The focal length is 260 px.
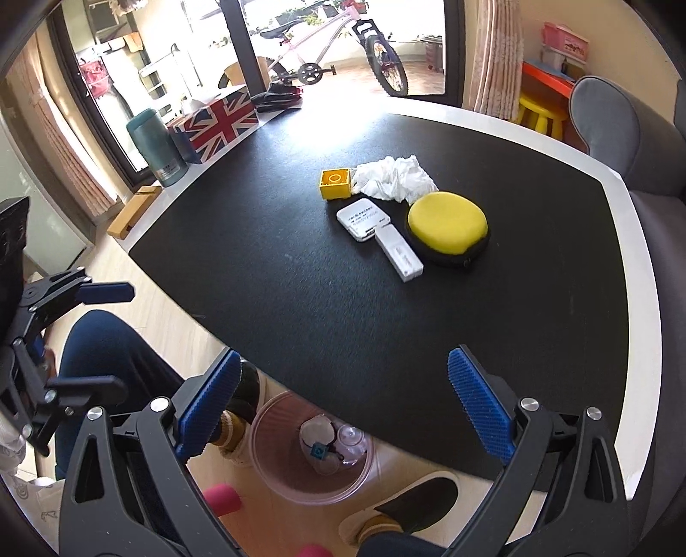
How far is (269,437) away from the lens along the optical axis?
0.418m

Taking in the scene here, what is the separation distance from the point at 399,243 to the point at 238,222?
0.190 m

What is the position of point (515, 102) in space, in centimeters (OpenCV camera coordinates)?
(83.0, -84.3, 84.8)

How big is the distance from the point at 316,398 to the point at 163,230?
32.5cm

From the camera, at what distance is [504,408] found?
66 millimetres

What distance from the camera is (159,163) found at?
0.360m

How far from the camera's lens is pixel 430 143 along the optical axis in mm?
330

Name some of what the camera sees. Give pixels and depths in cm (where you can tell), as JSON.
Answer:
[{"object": "pink see-through bin", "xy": [275, 471]}, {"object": "yellow round case", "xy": [446, 225], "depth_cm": 20.7}, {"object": "white card reader", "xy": [362, 219], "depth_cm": 25.2}, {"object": "white stick", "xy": [399, 253], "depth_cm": 22.2}, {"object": "Union Jack box", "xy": [219, 120], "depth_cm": 39.7}]

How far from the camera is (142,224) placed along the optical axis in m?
0.353

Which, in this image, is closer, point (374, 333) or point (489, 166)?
point (374, 333)

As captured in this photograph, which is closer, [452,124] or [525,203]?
[525,203]

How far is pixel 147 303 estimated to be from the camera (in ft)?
2.799

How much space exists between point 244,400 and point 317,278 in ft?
1.564

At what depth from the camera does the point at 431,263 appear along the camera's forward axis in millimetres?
223

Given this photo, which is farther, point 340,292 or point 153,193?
point 153,193

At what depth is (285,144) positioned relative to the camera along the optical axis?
1.272 ft

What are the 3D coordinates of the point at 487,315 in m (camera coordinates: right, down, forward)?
(0.116, 0.030, 0.189)

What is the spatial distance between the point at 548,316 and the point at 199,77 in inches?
133.46
